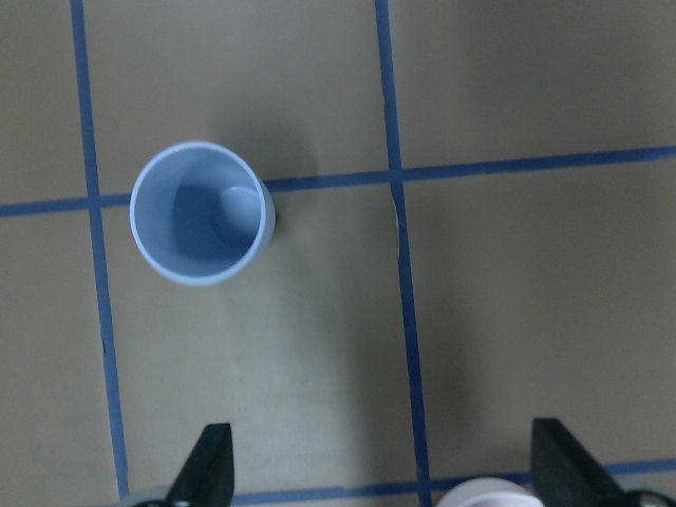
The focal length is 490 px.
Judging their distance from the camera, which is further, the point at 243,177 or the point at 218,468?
the point at 243,177

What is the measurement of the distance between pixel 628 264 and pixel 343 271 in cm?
21.4

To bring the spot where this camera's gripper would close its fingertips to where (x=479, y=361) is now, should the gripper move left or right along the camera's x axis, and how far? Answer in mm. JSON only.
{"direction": "right", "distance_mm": 91}

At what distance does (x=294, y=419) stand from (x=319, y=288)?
103 millimetres

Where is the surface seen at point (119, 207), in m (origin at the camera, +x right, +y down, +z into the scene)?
(-0.171, -0.035, 0.375)

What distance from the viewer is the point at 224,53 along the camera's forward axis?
371 mm

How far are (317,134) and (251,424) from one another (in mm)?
227

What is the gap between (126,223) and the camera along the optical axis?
14.78 inches

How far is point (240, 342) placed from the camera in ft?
1.230

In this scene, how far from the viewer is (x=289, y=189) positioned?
37.1 centimetres

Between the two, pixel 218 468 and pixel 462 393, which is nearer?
pixel 218 468

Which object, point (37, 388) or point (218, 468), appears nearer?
point (218, 468)

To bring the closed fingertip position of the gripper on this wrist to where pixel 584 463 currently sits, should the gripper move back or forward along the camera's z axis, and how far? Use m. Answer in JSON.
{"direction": "back", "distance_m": 0.043}

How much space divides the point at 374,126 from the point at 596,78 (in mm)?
169

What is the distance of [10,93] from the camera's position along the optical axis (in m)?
0.375

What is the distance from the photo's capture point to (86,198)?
0.376 metres

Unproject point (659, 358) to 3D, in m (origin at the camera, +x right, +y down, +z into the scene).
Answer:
(0.239, 0.080, 0.367)

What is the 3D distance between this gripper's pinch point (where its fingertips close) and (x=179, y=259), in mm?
214

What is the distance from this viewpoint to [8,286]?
0.379 metres

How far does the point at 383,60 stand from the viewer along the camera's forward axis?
0.367 m

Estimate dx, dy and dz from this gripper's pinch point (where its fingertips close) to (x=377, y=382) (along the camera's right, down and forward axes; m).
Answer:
(0.015, 0.041, 0.213)

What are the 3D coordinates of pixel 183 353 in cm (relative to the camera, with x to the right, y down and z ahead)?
(-12.3, 7.8, 37.6)

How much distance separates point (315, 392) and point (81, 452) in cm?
18.9

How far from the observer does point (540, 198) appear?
0.366m

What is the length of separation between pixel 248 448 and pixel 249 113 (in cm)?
25.7
